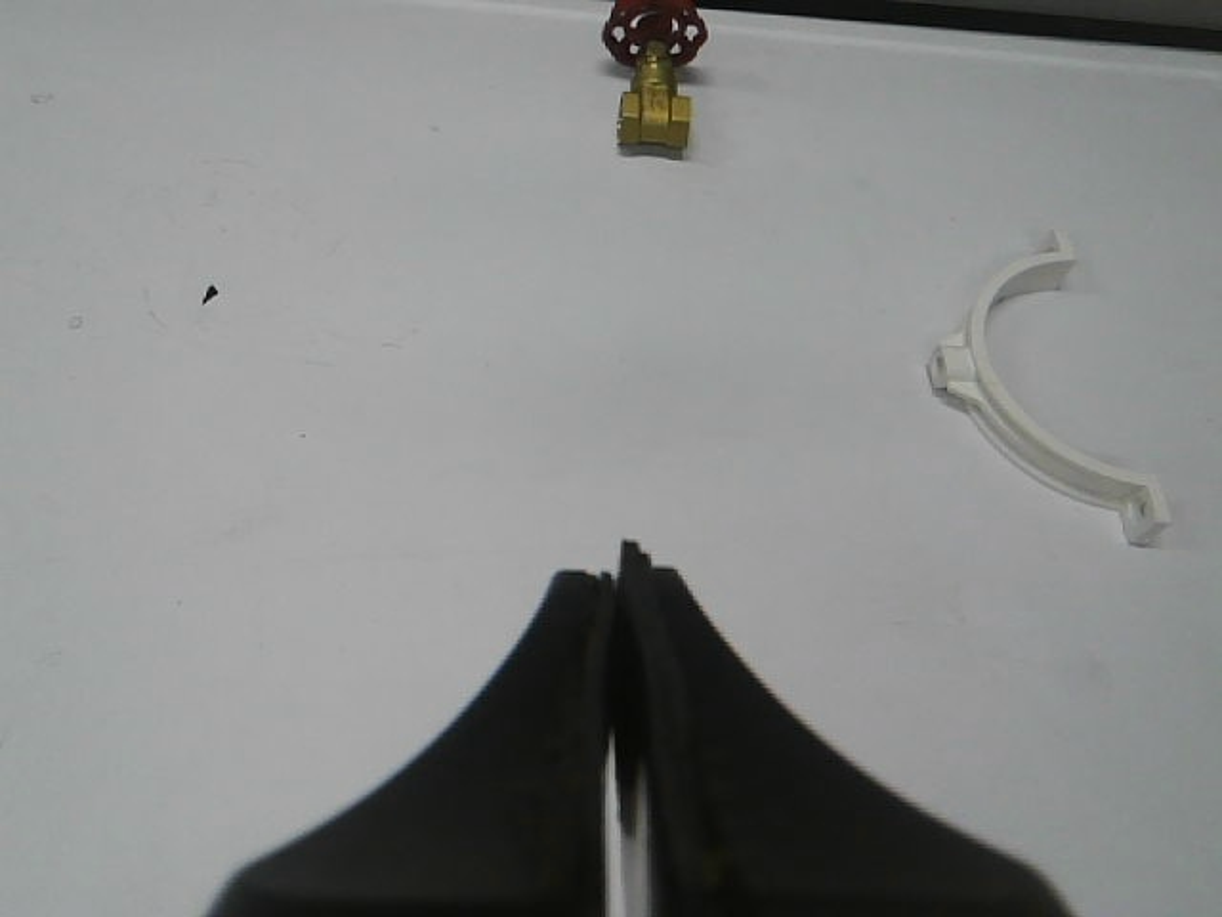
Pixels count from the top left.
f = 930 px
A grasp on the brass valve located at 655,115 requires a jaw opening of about 29mm.
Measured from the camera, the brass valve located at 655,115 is 449mm away.
